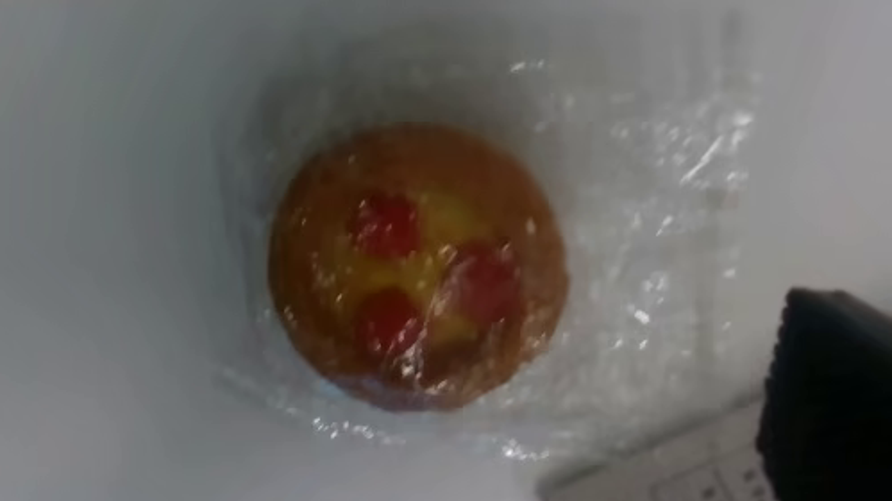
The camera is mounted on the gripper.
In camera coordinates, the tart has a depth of 25.7 cm.
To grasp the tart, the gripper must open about 7.1 cm.
